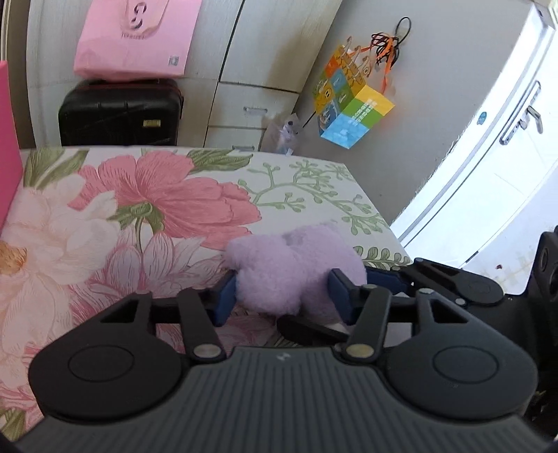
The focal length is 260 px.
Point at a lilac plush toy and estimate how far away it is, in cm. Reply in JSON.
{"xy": [281, 273], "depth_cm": 14.8}
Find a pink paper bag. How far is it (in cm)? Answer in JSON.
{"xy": [128, 40], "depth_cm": 45.9}
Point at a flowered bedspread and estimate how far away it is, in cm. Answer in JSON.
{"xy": [99, 225], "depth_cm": 15.9}
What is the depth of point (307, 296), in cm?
14.8
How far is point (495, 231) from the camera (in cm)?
100.2
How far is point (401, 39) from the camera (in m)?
0.54
